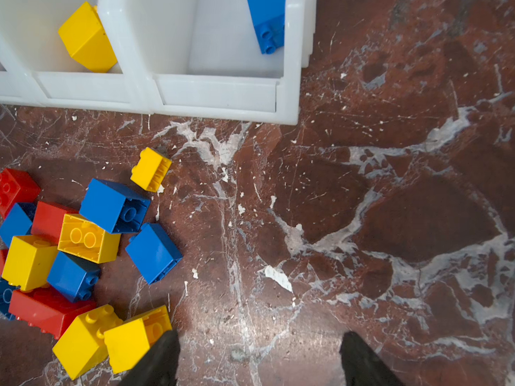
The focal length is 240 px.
If you number the objects in this photo along a horizontal line so that the blue lego near column 153, row 251 gets a smaller number than the red lego near column 42, row 307, do you start counting from the right or left?
Answer: Right
If this shot were displayed mirrored, like a selfie preview, is the red lego near column 42, row 307 on the left or right of the blue lego near column 153, row 251?
Answer: Right
In top-left-origin pixel coordinates, is the y of the blue lego near column 153, row 251 minus the y of the yellow brick near column 80, row 350 negative or positive?
Answer: Negative
A hand reaching in from which edge of the photo is more likely to knock the yellow brick near column 80, row 350, right or left?
Answer: Left
